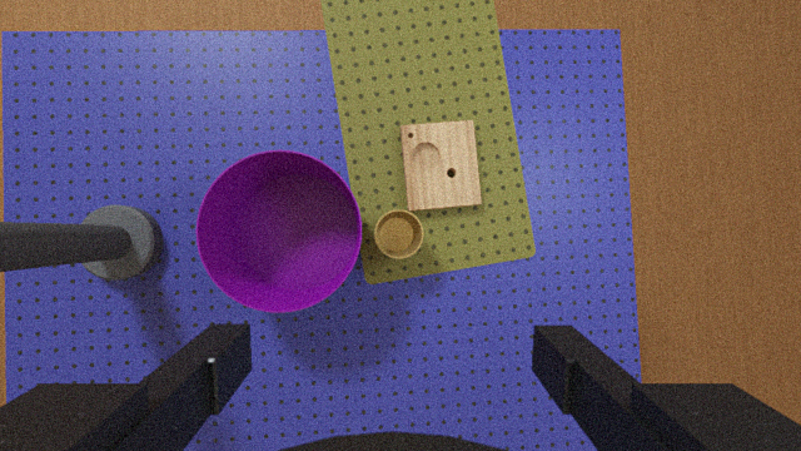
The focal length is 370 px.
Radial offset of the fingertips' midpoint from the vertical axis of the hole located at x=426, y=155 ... 0.15 m
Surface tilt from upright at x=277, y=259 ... 90 degrees
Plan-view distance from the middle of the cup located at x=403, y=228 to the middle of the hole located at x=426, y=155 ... 0.11 m
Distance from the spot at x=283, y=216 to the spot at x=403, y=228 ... 0.15 m
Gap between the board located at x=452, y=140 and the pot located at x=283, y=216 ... 0.07 m
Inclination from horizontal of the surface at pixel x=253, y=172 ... 85 degrees
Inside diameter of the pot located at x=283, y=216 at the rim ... 0.16 m
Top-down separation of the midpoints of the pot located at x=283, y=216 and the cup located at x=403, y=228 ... 0.12 m
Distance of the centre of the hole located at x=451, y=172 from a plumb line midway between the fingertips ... 0.15 m
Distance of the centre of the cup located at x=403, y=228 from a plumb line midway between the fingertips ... 0.04 m
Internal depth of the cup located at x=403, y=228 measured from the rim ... 0.05 m
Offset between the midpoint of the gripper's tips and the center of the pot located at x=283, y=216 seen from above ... 0.11 m
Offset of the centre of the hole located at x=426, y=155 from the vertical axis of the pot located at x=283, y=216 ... 0.19 m
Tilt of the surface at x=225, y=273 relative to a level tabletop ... 86 degrees
